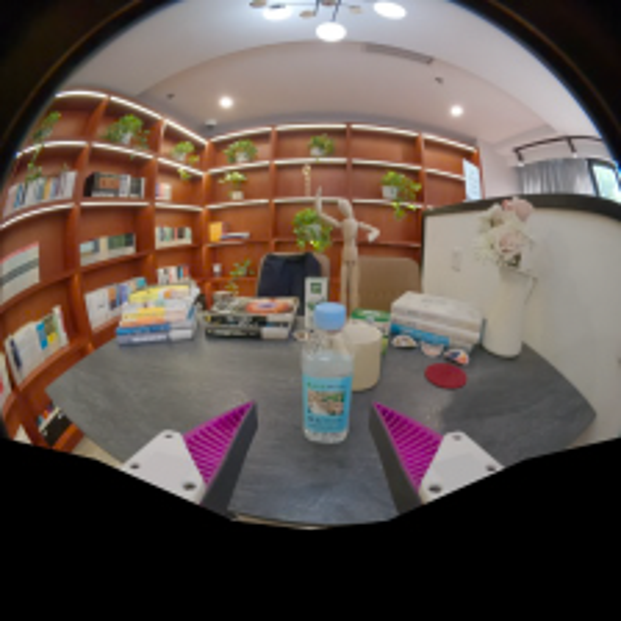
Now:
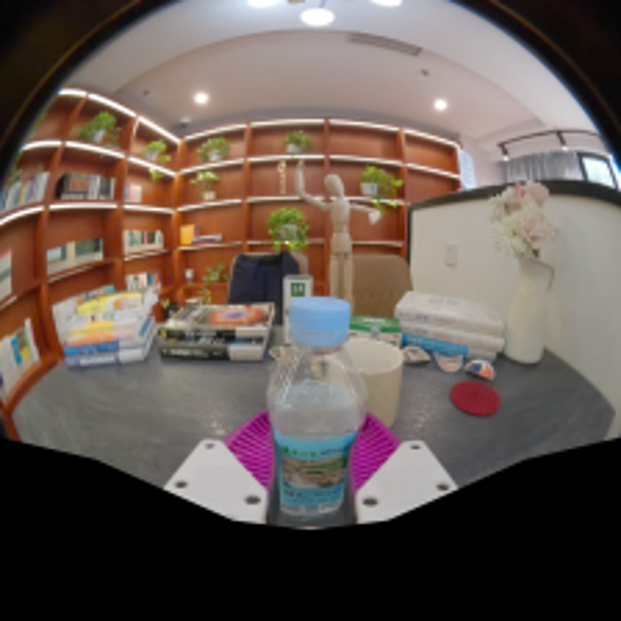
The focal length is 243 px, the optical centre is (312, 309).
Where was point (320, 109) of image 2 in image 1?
[342, 114]
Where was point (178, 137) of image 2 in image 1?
[206, 138]
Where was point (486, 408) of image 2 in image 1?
[452, 384]
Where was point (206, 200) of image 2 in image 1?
[234, 200]
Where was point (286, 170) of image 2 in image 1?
[311, 173]
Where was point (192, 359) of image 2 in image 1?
[231, 337]
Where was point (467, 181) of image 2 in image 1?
[472, 192]
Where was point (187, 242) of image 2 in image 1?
[215, 239]
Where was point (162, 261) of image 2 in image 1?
[191, 256]
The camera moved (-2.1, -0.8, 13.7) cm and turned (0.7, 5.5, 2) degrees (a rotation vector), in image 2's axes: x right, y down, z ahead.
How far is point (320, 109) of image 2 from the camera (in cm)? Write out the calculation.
Match in image 1: (342, 114)
Lens distortion: too large to triangulate
Depth ≈ 186.5 cm
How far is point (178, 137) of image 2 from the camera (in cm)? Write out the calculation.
Match in image 1: (206, 138)
Lens distortion: too large to triangulate
Depth ≈ 188.6 cm
